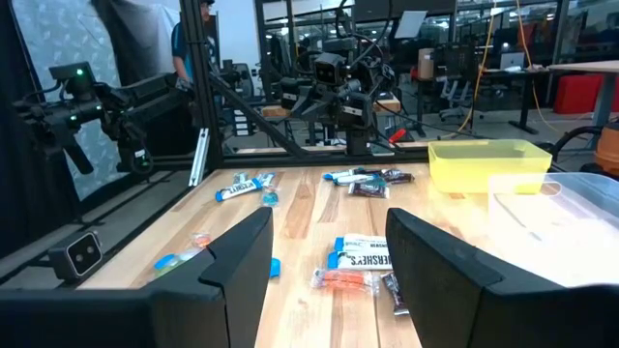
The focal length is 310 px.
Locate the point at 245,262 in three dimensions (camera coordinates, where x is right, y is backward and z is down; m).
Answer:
(-0.014, -0.070, 0.020)

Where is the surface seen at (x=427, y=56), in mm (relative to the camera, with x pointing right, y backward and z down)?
(1370, -3597, -1333)

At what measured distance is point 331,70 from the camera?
56.6 cm

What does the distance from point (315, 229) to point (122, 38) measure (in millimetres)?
3214

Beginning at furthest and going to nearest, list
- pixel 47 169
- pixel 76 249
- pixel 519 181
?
1. pixel 47 169
2. pixel 519 181
3. pixel 76 249

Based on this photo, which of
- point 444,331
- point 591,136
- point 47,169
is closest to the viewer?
point 444,331

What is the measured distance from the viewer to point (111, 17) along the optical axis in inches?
108.18

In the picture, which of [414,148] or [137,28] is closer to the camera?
[414,148]

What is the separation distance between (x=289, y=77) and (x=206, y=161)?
31.5cm

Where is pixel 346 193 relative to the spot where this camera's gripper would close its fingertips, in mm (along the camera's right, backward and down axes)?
(62, -490, 21)

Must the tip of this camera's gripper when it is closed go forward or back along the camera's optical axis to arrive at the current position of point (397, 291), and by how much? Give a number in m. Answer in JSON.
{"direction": "forward", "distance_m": 0.222}

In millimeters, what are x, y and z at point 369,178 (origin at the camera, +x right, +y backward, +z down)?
(125, -640, 11)

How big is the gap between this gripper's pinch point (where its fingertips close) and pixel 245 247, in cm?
4.3

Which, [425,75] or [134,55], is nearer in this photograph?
[134,55]

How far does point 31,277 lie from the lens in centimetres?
185.5

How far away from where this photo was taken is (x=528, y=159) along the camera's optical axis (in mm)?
514

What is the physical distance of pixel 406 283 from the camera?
0.302ft

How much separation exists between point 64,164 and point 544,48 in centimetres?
530.6

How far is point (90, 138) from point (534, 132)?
4408 millimetres

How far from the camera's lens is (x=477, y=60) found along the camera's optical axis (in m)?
3.512

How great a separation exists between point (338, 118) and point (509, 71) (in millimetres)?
3850

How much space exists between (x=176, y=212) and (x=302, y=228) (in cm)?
24.6

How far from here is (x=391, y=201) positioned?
1.811ft

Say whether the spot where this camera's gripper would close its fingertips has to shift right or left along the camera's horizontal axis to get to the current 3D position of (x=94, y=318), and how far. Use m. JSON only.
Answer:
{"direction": "left", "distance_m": 0.034}

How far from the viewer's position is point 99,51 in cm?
264.9

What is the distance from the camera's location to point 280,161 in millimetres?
781
